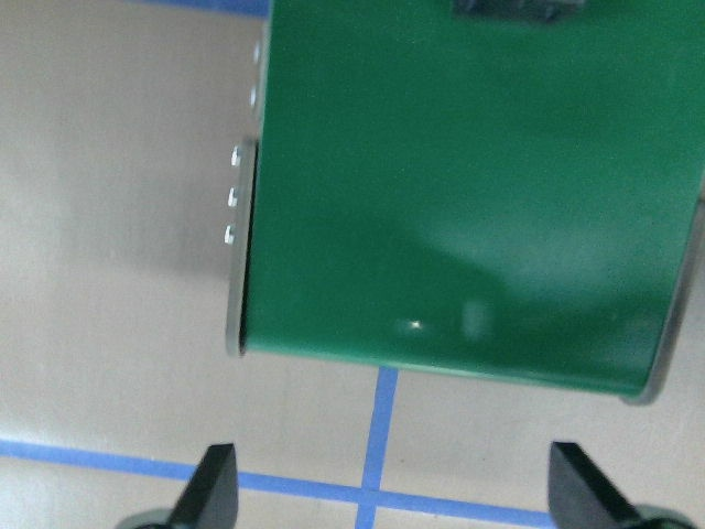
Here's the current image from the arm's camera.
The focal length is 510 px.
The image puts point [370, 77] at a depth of 170 millimeters.
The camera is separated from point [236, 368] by 262 millimeters.
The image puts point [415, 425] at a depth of 268 millimeters.
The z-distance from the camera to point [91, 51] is 233 millimeters.
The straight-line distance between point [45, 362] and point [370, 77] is 219 millimeters.
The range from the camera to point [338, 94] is 171 millimeters.
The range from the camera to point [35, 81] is 235 millimeters.
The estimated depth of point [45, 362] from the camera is 262 millimeters.
